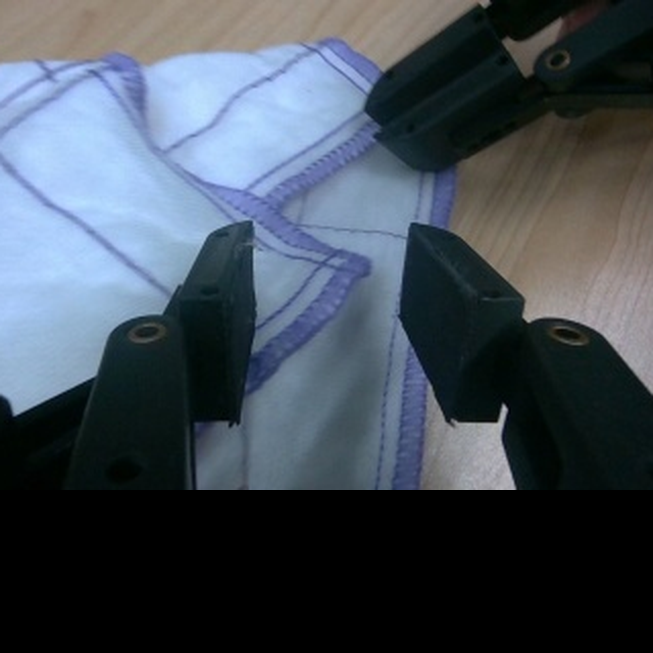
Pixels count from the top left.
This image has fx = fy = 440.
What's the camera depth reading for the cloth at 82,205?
10.4 centimetres
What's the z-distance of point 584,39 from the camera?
10.2 centimetres
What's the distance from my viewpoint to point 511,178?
15.5 centimetres
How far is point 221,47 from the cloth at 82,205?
11.3 centimetres
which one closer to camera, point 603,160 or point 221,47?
point 603,160
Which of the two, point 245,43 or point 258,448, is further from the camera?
point 245,43
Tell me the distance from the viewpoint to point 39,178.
10.4 centimetres
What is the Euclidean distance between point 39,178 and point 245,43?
11.5 centimetres
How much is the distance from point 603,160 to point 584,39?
7.0 centimetres
